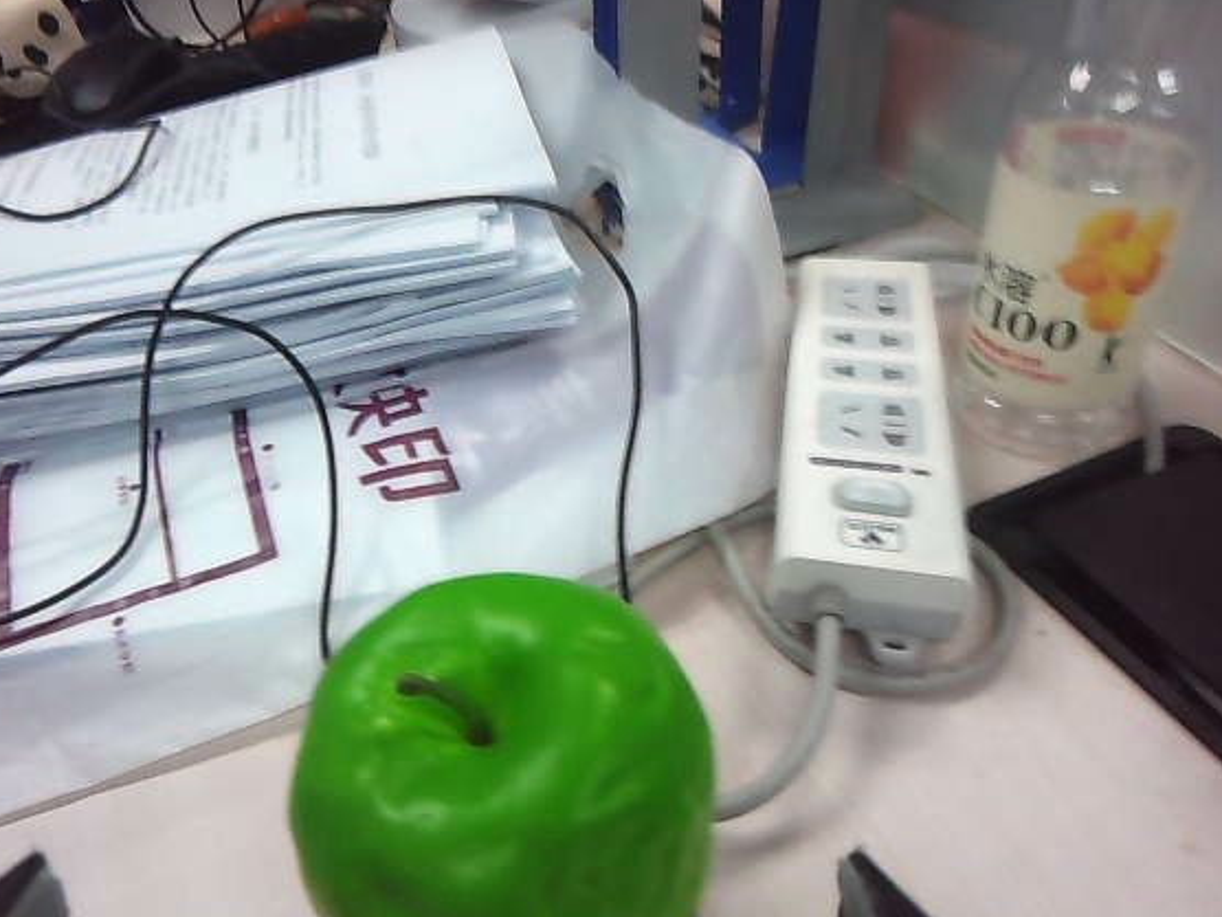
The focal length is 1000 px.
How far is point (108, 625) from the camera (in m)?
0.333
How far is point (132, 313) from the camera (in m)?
0.368
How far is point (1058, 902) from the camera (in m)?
0.264
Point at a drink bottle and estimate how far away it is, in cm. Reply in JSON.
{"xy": [1078, 282], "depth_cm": 33.8}
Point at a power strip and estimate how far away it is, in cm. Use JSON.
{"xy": [873, 447], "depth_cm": 33.7}
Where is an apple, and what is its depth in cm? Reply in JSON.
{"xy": [502, 797], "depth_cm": 16.0}
